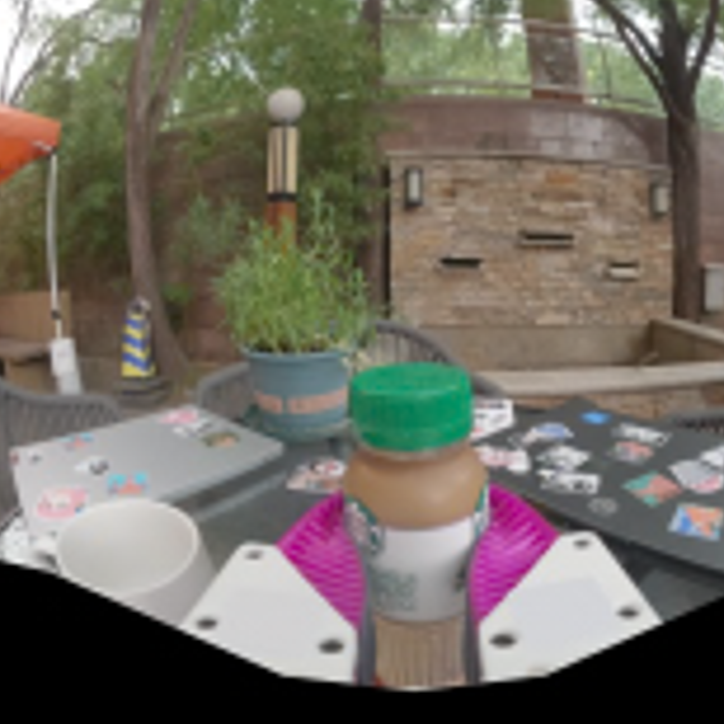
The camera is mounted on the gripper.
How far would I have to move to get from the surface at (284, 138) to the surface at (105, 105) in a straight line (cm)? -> 215.5 centimetres
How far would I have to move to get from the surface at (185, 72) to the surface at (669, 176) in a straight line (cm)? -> 451.5 centimetres
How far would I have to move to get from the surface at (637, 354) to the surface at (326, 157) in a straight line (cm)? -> 311.0 centimetres
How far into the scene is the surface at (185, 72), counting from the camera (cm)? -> 269.1 centimetres
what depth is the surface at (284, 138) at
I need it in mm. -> 2344 millimetres
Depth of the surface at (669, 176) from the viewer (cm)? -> 267.3 centimetres
